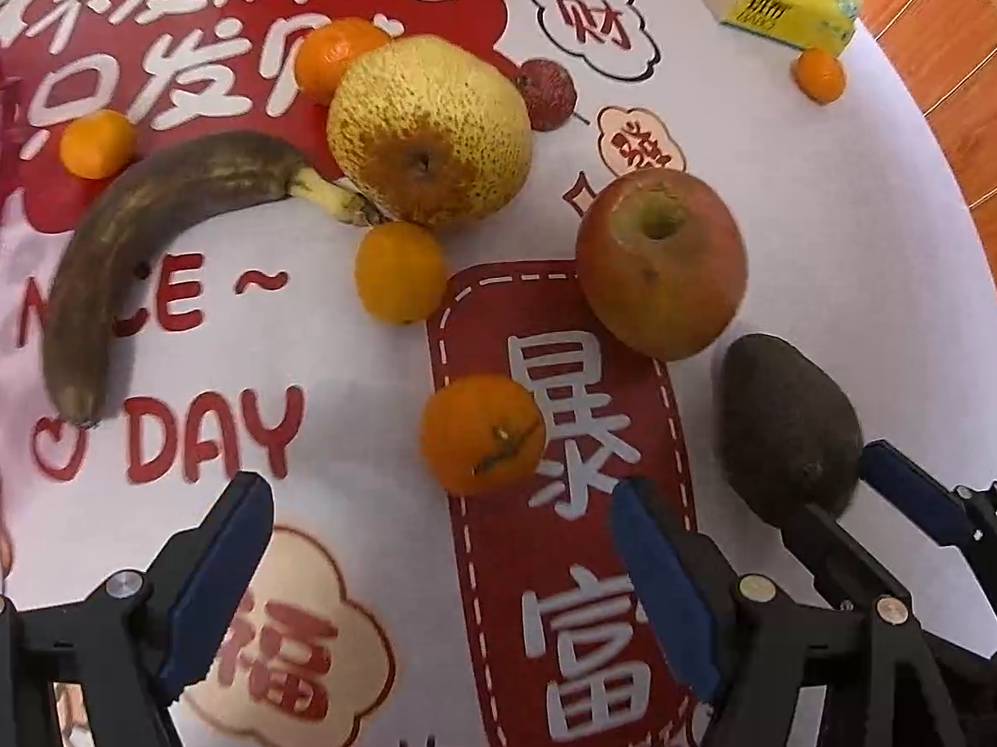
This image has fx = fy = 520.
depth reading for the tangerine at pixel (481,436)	14.9 cm
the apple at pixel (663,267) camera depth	15.2 cm
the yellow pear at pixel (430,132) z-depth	14.7 cm
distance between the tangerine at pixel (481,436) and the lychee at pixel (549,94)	15.1 cm
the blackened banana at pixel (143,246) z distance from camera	17.1 cm
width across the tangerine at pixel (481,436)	3.9 cm
